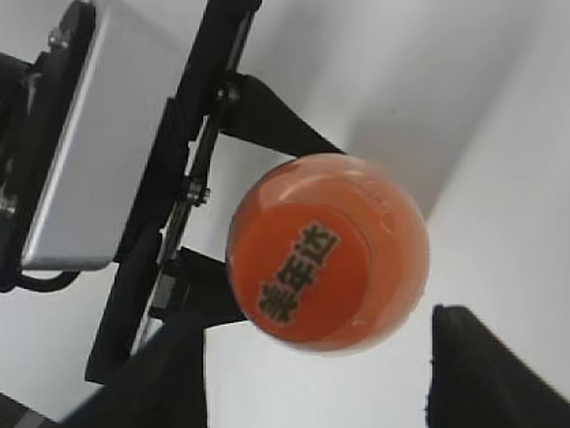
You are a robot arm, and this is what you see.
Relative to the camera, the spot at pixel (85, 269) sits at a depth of 0.181 m.
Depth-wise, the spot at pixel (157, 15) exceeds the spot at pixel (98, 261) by 0.208 m.
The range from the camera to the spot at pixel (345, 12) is 0.368 m.
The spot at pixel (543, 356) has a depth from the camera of 0.352 m.
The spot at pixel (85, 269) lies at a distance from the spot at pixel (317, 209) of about 0.066 m.
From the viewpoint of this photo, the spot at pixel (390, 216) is 0.170 m away.
